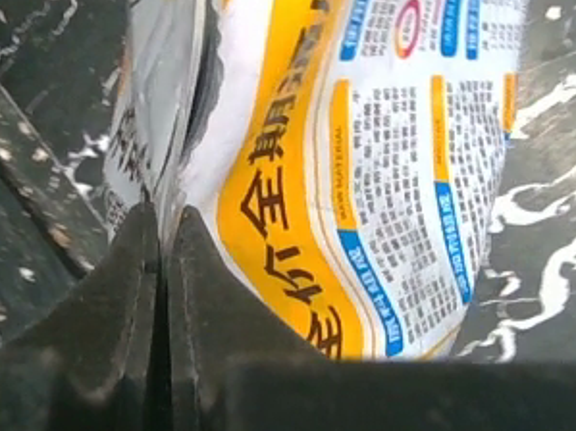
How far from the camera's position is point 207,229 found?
13.6cm

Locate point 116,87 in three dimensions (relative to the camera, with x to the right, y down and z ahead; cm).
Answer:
(-9.6, -7.1, 41.2)

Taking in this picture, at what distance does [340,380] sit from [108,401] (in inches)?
0.54

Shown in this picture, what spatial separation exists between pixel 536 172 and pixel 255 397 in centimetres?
38.8

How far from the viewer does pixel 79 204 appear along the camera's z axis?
17.03 inches

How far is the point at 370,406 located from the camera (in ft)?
0.112

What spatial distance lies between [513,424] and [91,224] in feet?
1.372

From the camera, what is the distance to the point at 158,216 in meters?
0.120

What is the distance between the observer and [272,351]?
8.2 centimetres

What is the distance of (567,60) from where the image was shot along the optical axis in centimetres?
38.9

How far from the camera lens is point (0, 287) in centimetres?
44.5

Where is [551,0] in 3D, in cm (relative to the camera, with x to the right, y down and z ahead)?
(12.9, -10.6, 38.4)

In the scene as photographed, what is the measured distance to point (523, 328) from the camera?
41.7cm

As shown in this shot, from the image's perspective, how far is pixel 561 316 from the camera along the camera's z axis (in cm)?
41.4

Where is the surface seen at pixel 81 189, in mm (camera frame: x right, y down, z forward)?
(-118, -14, 426)
